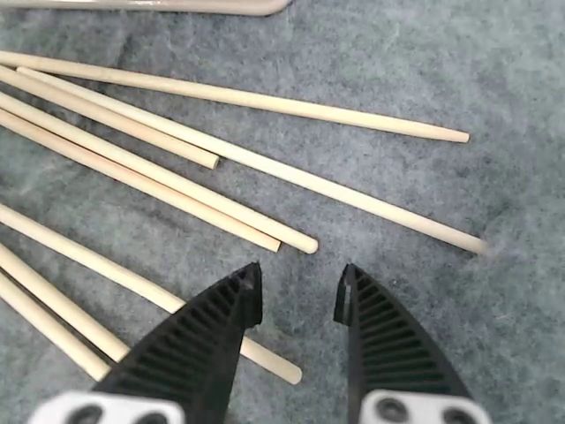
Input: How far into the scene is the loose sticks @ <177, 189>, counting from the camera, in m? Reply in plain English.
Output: The camera sees the loose sticks @ <177, 189> at a depth of 0.154 m.
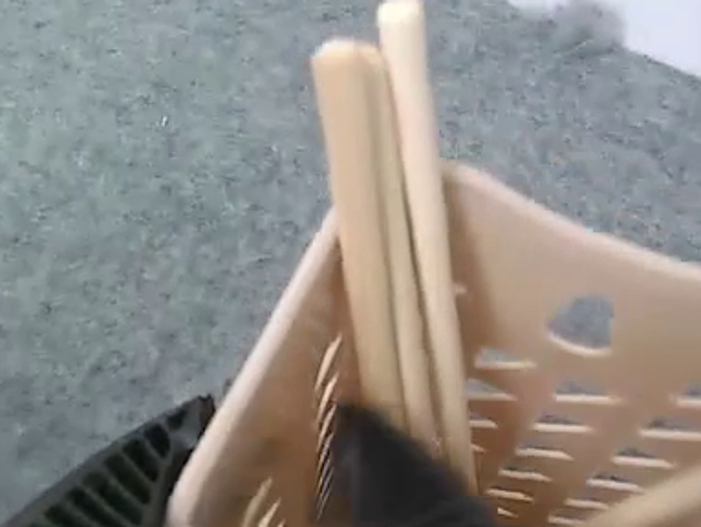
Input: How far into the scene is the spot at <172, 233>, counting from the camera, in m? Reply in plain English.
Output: The camera sees the spot at <172, 233> at a depth of 0.287 m.
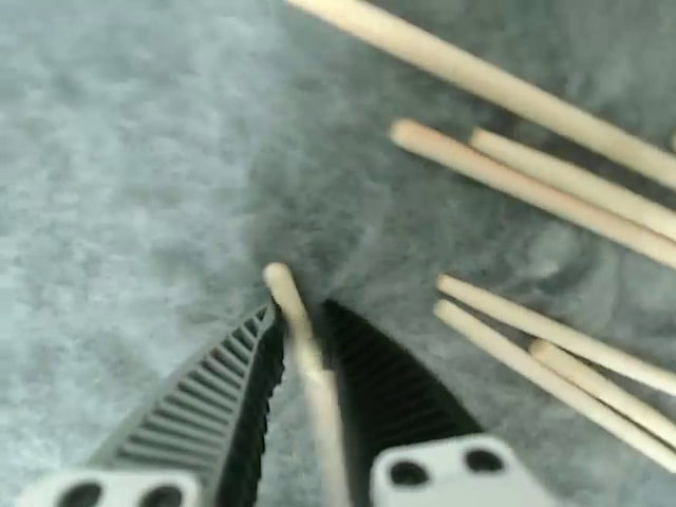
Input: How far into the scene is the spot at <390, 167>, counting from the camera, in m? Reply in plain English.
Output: The camera sees the spot at <390, 167> at a depth of 0.101 m.
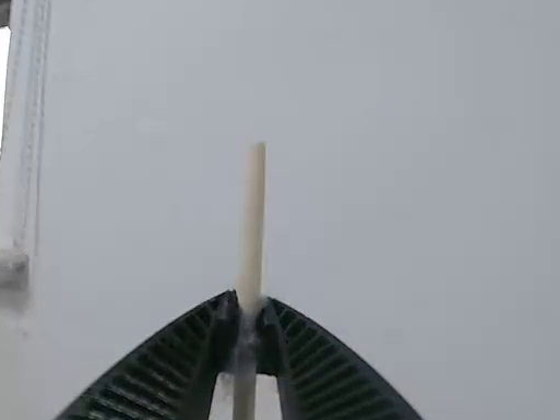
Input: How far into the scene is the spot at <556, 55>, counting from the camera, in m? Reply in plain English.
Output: The camera sees the spot at <556, 55> at a depth of 0.319 m.
